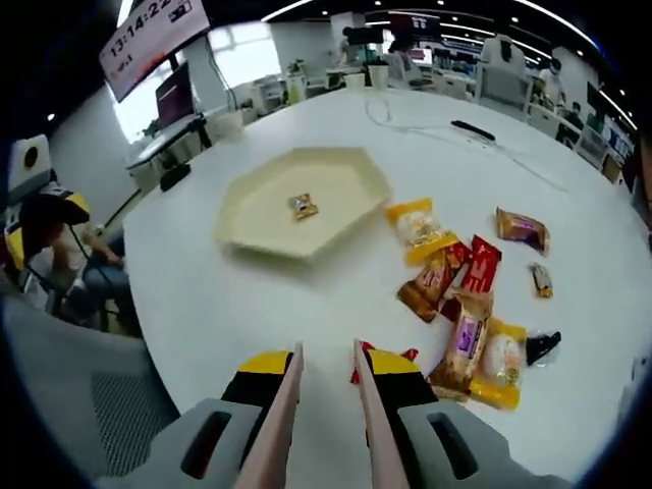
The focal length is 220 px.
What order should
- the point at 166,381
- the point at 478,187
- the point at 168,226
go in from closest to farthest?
the point at 166,381 → the point at 478,187 → the point at 168,226

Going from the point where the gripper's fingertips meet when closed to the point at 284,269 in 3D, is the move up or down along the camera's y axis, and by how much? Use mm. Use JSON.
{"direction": "up", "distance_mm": 39}

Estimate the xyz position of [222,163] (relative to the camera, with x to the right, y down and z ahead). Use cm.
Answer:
(-24.4, -20.5, 42.2)

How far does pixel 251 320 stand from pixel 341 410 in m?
0.11

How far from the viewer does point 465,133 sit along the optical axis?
0.36 m

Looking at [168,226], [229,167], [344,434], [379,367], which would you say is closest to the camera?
[379,367]

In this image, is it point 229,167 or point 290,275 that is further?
point 229,167

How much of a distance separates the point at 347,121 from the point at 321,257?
41.3 centimetres

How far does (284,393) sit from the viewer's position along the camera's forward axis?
6.3 cm

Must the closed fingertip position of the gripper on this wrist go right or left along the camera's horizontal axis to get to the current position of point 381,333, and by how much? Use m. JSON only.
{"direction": "right", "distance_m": 0.028}

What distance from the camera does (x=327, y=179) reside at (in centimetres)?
28.0

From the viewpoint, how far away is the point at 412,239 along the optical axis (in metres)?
0.19

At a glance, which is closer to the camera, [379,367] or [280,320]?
[379,367]

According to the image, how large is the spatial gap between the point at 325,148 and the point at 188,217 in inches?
9.73

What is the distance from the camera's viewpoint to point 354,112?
510mm

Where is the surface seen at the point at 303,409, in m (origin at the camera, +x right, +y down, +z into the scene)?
(-0.018, 0.111, 0.123)

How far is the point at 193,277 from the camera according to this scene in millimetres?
216

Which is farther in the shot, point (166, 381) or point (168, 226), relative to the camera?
point (168, 226)

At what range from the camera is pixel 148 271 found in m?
0.24

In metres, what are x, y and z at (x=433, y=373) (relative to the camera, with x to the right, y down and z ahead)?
(0.071, 0.082, 0.118)

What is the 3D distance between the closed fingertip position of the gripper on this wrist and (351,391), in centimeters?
4.2

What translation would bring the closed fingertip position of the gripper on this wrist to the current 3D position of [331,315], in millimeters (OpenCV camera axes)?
(-9, -5, 40)

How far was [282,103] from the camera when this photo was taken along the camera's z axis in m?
3.51

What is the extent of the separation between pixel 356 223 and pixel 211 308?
0.537ft

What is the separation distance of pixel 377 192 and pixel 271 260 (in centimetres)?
13.8

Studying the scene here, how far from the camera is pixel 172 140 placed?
1.630 ft

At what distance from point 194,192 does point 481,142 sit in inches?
24.10
